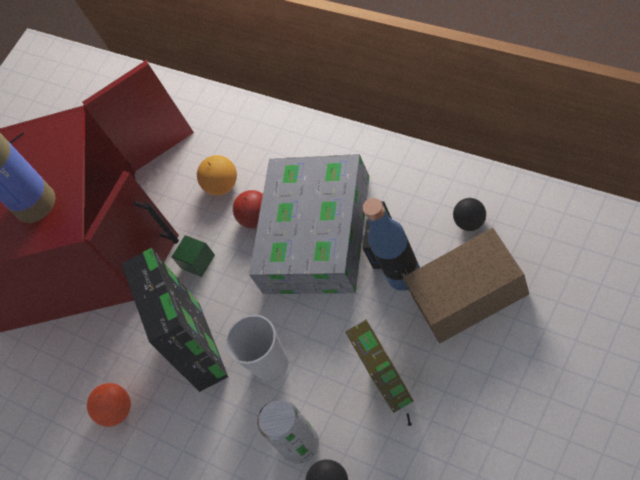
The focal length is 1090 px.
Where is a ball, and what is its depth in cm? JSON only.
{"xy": [469, 214], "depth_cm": 181.8}
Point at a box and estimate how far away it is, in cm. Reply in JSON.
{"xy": [467, 285], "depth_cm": 173.5}
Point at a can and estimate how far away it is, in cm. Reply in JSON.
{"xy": [288, 431], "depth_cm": 164.4}
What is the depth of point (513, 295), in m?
1.755
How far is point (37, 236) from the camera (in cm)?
183.2
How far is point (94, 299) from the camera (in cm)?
196.8
